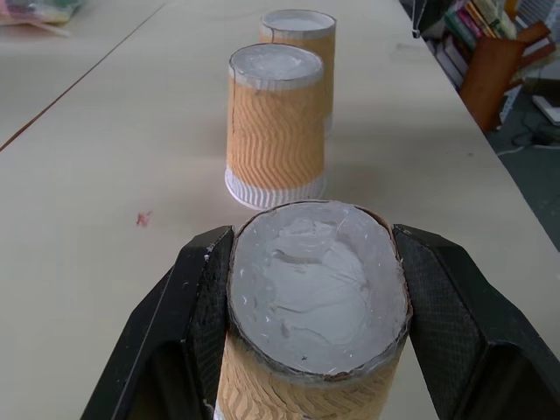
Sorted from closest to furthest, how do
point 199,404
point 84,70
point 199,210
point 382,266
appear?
point 199,404 → point 382,266 → point 199,210 → point 84,70

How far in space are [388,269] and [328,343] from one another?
0.027 meters

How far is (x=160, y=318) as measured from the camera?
62 mm

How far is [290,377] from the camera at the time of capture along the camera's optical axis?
73mm

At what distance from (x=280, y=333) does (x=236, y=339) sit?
1.0cm

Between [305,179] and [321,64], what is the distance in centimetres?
7.0

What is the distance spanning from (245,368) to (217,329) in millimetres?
13

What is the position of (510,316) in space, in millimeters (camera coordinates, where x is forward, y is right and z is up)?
(62, 42, -19)

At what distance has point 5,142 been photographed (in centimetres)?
27.9

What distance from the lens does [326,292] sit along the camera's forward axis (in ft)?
0.290

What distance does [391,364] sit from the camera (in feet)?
0.260

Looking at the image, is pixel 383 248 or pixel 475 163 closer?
pixel 383 248

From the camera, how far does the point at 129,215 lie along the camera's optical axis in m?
0.226

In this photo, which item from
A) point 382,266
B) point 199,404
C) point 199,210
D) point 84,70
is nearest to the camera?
point 199,404

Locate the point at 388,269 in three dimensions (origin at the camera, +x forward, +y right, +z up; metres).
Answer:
(0.092, 0.029, -0.016)

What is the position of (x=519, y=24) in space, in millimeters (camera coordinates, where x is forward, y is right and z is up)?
(1244, 870, 681)

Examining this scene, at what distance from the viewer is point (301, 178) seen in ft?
0.725

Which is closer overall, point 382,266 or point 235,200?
point 382,266

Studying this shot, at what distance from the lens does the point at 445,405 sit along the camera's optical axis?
69 mm

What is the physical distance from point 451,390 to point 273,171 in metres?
0.160

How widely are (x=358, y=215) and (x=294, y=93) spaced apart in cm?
10.4

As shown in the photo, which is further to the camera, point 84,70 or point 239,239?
point 84,70

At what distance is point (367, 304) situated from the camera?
0.280 ft
